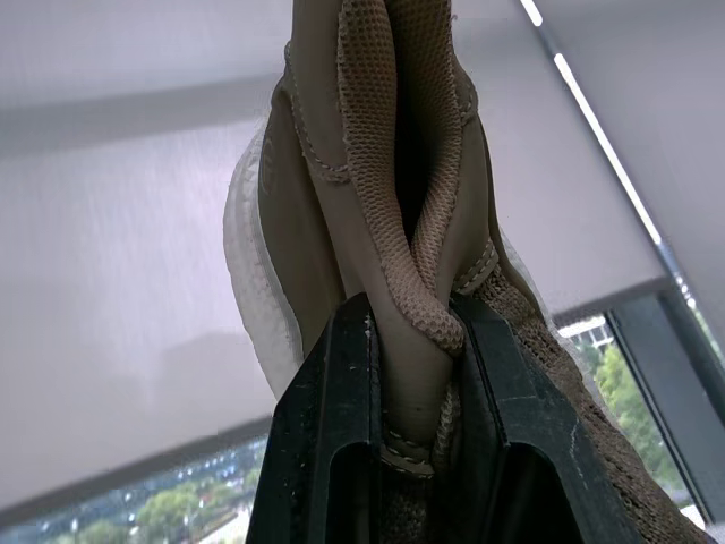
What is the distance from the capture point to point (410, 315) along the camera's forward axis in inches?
2.78

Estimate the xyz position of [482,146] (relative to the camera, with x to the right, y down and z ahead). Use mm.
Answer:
(22, -23, 83)

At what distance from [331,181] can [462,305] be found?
3.2cm

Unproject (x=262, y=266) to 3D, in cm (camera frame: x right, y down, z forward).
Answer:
(-2.9, -0.2, 12.7)

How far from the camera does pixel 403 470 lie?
7.4cm

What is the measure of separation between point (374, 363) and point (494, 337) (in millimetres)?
21

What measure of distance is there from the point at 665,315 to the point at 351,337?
1.030 meters

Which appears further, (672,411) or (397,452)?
(672,411)

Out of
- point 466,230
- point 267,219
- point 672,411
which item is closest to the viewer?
point 466,230

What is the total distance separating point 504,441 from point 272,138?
7.6 cm

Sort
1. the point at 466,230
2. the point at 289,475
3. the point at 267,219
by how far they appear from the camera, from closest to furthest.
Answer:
the point at 289,475
the point at 466,230
the point at 267,219

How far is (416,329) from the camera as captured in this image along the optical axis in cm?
7.1

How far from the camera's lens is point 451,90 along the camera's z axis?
0.247 feet

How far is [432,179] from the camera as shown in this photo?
0.081 metres

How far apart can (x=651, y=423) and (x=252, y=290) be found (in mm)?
1037

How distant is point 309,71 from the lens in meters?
0.072

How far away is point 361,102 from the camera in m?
0.070

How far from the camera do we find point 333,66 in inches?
2.73

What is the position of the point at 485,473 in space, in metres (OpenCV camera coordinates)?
(0.017, 0.029, 0.064)

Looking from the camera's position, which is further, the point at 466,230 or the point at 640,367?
the point at 640,367

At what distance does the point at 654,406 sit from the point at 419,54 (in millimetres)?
1042

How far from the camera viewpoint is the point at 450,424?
7.3 centimetres

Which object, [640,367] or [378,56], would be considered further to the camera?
[640,367]
